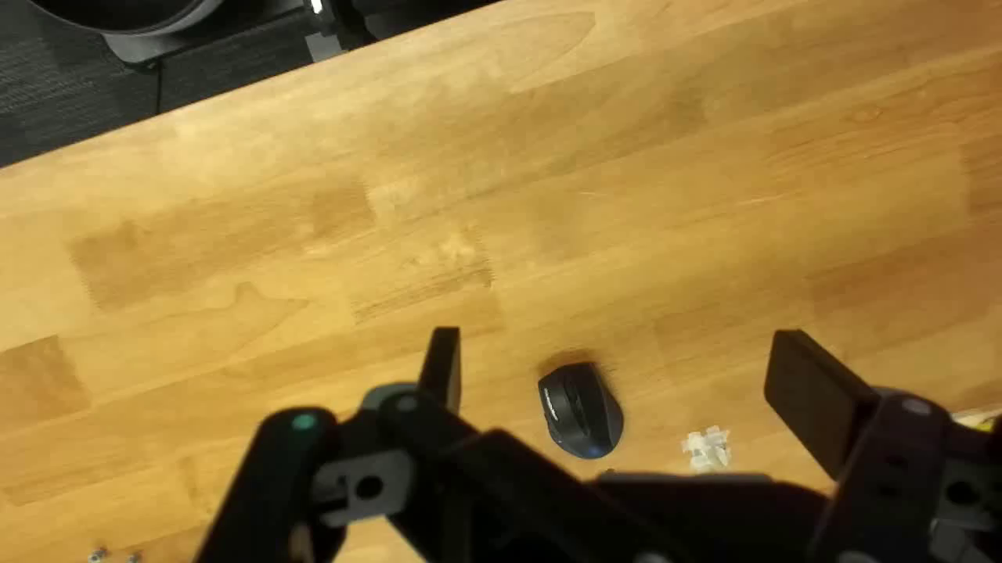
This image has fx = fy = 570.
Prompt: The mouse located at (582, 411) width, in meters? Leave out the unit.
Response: 0.067

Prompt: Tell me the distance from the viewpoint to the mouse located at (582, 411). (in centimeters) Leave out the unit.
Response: 52.5

